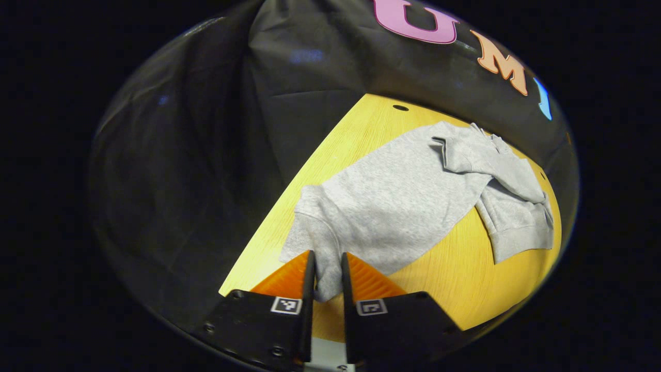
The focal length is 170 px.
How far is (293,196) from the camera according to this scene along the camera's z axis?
21.1 centimetres

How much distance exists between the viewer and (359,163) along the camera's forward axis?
0.768ft

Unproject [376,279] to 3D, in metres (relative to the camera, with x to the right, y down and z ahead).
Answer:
(0.031, 0.068, 0.093)

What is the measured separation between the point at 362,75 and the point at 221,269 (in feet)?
3.090

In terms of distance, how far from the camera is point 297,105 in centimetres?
53.3

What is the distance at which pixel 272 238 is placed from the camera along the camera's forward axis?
17.0cm

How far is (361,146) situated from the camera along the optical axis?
0.288m

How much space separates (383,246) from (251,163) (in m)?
0.535

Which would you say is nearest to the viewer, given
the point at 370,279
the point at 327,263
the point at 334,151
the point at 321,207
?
the point at 370,279

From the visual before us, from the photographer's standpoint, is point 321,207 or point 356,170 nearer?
point 321,207

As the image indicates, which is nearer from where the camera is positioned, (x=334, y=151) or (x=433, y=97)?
(x=334, y=151)

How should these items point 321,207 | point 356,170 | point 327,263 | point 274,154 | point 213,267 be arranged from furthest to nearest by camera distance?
point 274,154
point 213,267
point 356,170
point 321,207
point 327,263

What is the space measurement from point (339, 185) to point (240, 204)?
1.479 ft

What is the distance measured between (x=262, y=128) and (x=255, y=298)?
0.618 m

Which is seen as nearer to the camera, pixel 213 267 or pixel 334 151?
pixel 334 151

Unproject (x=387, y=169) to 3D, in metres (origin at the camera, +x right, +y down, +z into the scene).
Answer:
(0.081, -0.034, 0.226)

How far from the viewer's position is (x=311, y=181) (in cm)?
23.0

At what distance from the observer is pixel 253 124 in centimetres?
48.3

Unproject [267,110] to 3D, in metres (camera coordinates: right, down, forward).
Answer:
(-0.233, -0.335, 0.514)

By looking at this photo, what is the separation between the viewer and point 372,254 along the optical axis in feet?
0.487

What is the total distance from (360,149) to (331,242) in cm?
20.4

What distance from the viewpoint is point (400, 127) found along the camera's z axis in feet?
1.152

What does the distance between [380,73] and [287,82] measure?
13.36 inches
